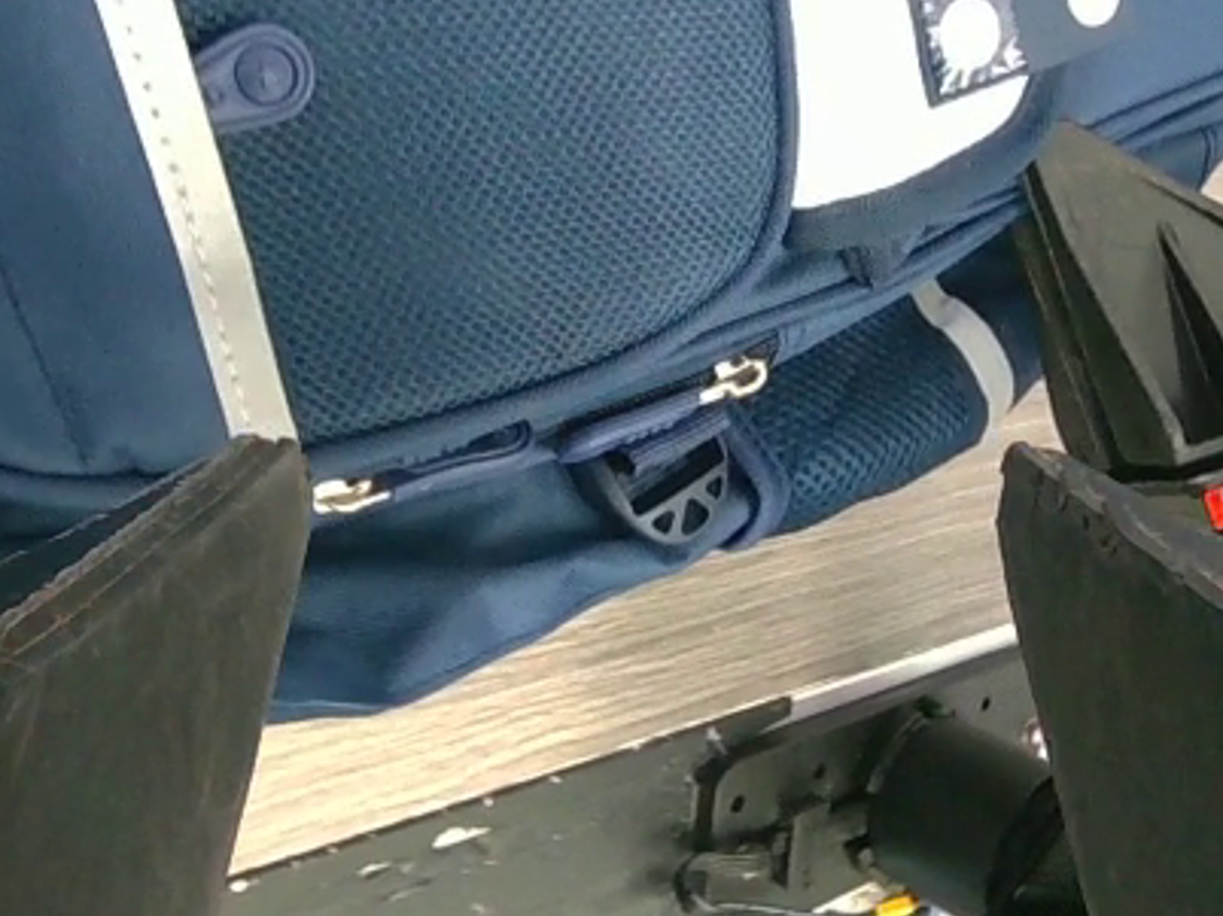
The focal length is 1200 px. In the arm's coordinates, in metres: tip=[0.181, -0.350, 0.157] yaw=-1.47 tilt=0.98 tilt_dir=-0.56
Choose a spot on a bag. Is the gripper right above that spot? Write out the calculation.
Bag: pixel (488, 50)
Where the gripper would land: (410, 409)
Offset right in the picture ~ 0.012 m
Offset up in the picture ~ 0.056 m
Picture right, in the arm's axes = (cos(yaw), sin(yaw)) = (cos(-1.47), sin(-1.47)) = (0.101, -0.995)
Picture up, in the arm's axes = (-sin(yaw), cos(yaw)) = (0.995, 0.101)
Move = offset right * picture right + offset up * picture up = 0.012 * (0.101, -0.995) + 0.056 * (0.995, 0.101) = (0.057, -0.006) m
New position = tip + move = (0.181, -0.350) + (0.057, -0.006) = (0.238, -0.356) m
Length of the move = sqrt(0.057**2 + (-0.006)**2) = 0.057 m
Lined up (within 0.02 m)? 0.057 >= 0.02, so no
